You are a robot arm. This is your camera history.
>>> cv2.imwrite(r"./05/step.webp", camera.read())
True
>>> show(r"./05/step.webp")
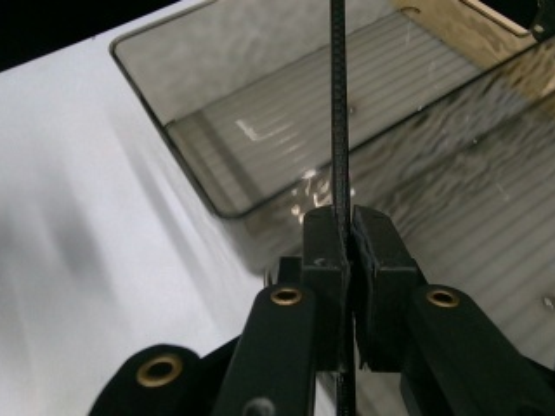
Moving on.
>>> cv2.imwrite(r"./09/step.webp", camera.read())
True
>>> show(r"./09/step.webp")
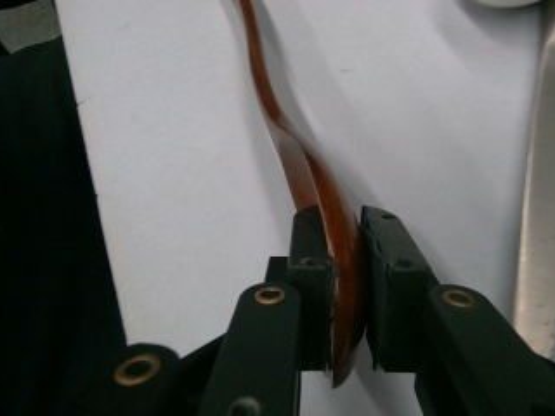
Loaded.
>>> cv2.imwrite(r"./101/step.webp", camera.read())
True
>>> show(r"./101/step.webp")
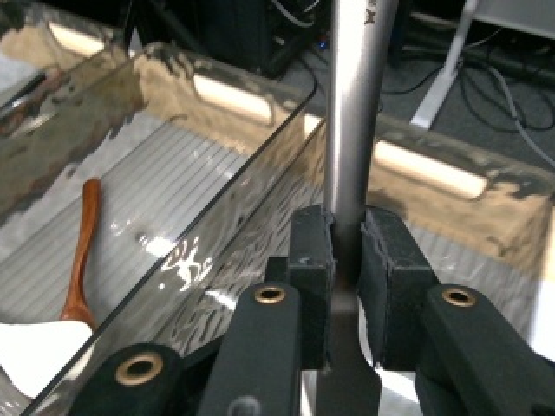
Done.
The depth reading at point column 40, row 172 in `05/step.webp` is 29.4 cm.
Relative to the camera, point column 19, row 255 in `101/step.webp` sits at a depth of 29.6 cm.
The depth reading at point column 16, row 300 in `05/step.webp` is 24.3 cm.
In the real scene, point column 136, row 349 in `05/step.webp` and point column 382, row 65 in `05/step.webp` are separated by 27.3 cm, point to point.
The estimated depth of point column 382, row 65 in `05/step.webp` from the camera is 30.5 cm.
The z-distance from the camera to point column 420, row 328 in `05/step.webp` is 6.2 cm.
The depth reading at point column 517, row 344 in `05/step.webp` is 18.9 cm.
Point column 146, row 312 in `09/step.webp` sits 12.4 cm from the camera.
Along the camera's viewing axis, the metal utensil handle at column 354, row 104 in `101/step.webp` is 8.0 cm out.
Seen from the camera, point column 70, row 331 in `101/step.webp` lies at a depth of 23.6 cm.
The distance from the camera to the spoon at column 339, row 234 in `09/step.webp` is 8.2 cm.
